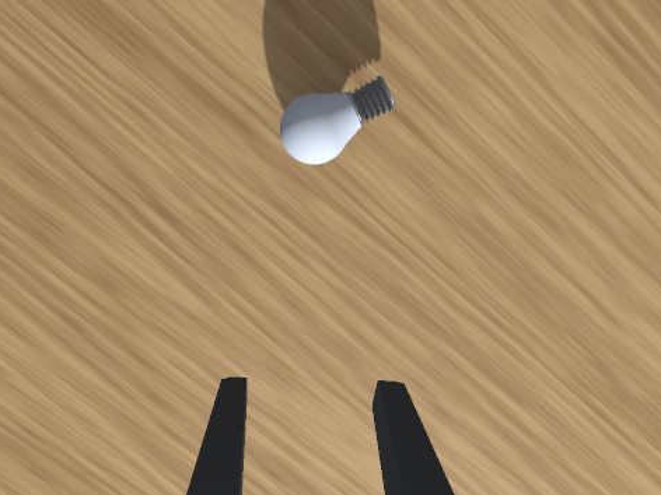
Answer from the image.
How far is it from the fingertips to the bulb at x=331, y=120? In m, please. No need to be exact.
Roughly 0.11 m.
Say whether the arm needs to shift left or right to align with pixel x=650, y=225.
Right.
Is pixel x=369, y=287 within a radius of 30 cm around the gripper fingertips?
Yes.
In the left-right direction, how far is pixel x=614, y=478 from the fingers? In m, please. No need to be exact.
0.16 m to the right.
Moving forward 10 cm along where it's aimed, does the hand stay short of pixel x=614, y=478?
No.
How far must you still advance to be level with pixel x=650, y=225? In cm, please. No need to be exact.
Roughly 11 cm.
